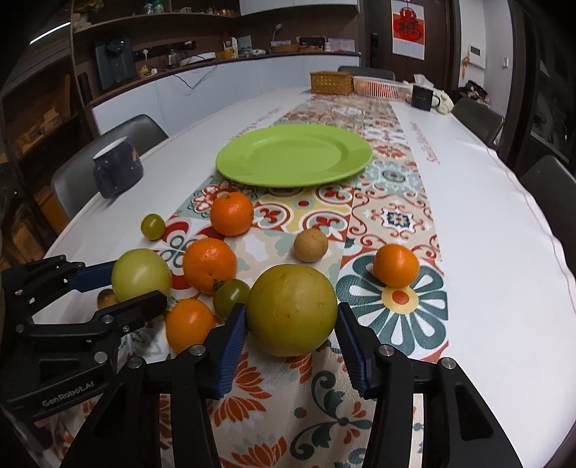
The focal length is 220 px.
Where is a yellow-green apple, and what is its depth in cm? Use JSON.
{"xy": [292, 310], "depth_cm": 9.4}
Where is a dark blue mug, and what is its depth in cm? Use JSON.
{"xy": [117, 167], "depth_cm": 26.8}
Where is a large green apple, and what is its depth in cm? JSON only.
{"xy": [140, 274], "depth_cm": 12.0}
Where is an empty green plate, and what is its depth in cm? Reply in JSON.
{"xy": [293, 155], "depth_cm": 29.8}
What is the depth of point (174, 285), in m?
0.167
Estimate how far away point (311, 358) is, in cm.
12.4
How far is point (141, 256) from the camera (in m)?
0.127
